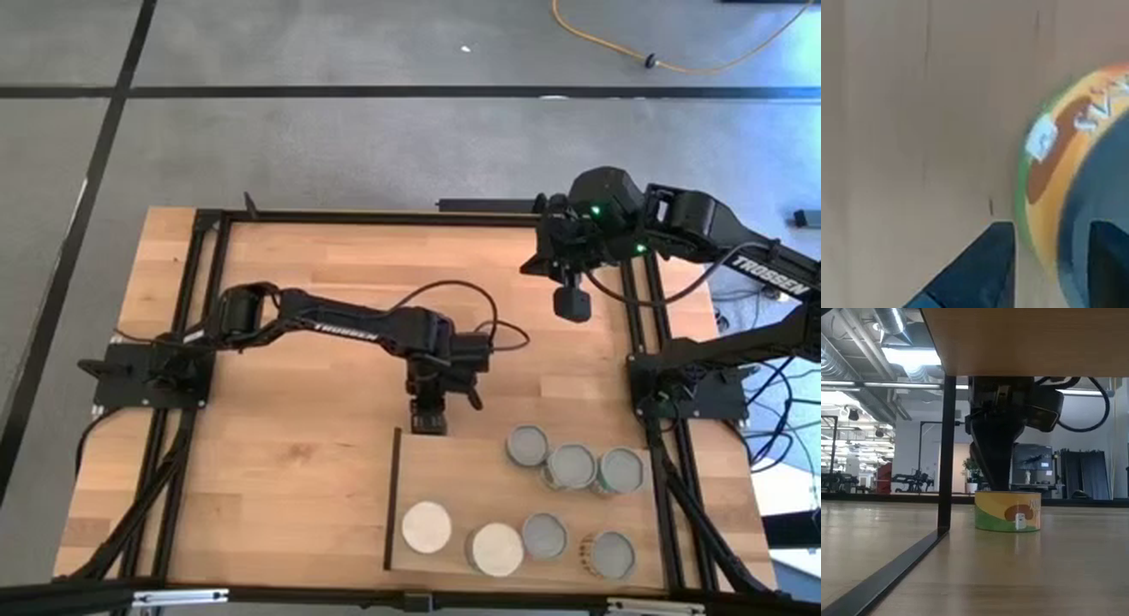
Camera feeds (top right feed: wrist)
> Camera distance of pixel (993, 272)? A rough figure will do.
8 cm
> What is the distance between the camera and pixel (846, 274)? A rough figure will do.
13 cm
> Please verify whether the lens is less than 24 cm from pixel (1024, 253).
Yes
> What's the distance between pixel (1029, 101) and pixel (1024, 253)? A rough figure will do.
4 cm
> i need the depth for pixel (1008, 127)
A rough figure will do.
14 cm
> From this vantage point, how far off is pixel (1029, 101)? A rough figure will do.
14 cm
